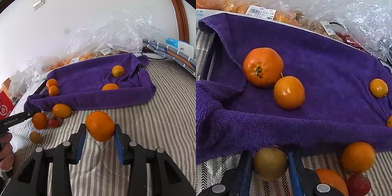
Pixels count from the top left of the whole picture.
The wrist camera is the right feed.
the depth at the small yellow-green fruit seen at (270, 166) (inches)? 4
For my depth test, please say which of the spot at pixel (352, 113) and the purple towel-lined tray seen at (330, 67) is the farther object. purple towel-lined tray seen at (330, 67)
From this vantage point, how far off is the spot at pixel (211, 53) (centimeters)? 16
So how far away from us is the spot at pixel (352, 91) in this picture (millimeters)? 264
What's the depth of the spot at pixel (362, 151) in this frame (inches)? 6
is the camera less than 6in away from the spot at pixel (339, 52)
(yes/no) No.
